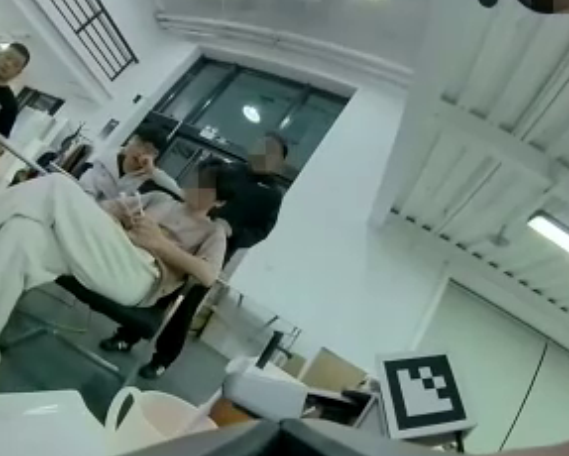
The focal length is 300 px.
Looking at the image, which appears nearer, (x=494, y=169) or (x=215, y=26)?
(x=494, y=169)

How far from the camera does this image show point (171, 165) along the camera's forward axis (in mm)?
4780

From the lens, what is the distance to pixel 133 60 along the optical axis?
206.63 inches

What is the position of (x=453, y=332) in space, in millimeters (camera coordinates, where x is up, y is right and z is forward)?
(-1207, 2037, 3178)

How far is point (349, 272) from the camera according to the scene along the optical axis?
3469 millimetres

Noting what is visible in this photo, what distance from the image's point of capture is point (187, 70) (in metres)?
5.487

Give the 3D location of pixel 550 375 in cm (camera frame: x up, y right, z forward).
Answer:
(-178.9, 346.1, 282.2)

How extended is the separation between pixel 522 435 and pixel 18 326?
193.72 inches

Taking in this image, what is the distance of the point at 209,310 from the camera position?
3.217 m

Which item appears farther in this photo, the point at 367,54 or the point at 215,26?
the point at 215,26

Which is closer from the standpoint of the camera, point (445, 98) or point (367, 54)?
point (445, 98)

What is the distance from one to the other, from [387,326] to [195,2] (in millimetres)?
6479

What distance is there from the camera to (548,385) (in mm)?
2779

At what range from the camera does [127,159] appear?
1.499 meters

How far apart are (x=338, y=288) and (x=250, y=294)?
1039 mm

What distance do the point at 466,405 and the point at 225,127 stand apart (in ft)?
17.359

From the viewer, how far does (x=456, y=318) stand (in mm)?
3234
